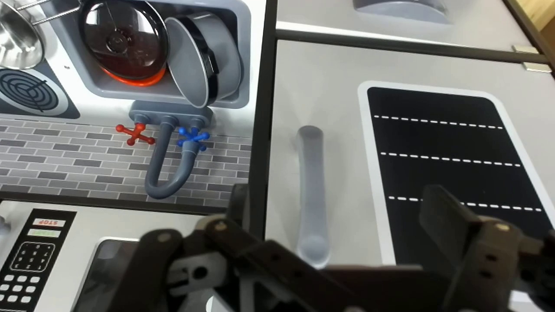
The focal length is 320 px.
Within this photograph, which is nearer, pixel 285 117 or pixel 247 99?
pixel 285 117

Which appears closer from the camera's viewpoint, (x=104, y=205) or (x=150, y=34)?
(x=104, y=205)

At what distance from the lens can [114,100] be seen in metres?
0.528

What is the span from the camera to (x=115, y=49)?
16.93 inches

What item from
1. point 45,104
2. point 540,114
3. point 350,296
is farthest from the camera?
point 45,104

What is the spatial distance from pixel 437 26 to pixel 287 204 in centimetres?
27.5

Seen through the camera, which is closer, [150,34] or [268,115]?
[268,115]

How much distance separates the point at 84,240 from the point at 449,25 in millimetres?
461

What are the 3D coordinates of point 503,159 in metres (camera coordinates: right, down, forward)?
(0.178, 0.002, 0.251)

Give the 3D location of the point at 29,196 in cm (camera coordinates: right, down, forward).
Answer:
(-28.6, 4.4, 36.7)

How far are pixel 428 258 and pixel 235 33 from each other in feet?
1.149

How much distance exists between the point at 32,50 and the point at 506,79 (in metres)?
0.572

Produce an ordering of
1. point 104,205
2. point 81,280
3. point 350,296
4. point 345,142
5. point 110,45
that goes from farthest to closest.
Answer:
point 110,45 → point 104,205 → point 81,280 → point 345,142 → point 350,296

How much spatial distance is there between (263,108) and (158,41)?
0.882ft

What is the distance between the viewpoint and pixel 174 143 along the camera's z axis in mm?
538

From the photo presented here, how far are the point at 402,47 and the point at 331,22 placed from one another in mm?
76

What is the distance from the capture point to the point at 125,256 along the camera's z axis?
1.125 ft

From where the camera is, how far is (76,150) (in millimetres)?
553

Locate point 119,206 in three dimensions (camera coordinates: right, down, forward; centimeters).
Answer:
(-18.1, 5.6, 36.3)

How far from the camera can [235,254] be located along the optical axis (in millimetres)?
97

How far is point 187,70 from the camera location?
45.5 cm

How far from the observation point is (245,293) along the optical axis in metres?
0.098

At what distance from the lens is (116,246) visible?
34.4 cm
